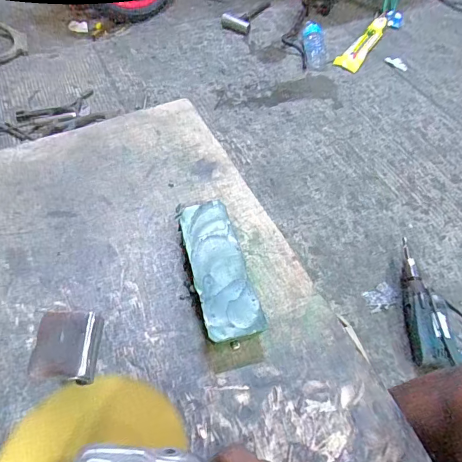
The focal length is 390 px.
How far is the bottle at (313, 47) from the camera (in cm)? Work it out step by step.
Edge pixels: (310, 20), (316, 68)
True span ≈ 19.0 cm
Span in the image = sqrt((316 - 310)^2 + (68 - 20)^2) = 48 px
Depth = focal length * true span / span in the image = 390 * 19.0 / 48 = 154.4 cm
